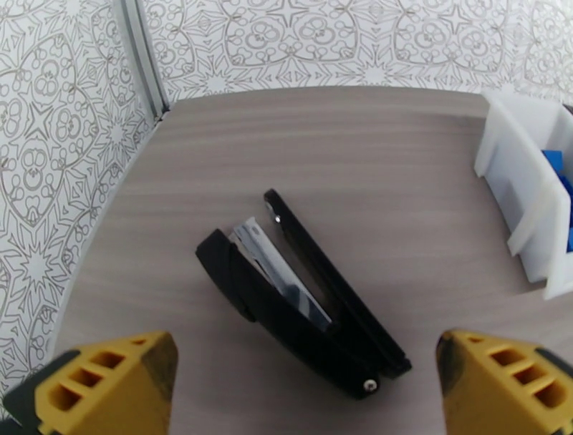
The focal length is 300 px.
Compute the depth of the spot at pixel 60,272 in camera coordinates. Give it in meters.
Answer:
0.250 meters.
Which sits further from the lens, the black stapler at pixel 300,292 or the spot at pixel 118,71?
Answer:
The spot at pixel 118,71.
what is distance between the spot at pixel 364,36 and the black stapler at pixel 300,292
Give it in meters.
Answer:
0.363 meters.
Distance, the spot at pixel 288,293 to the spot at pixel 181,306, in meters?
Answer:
0.082 meters.
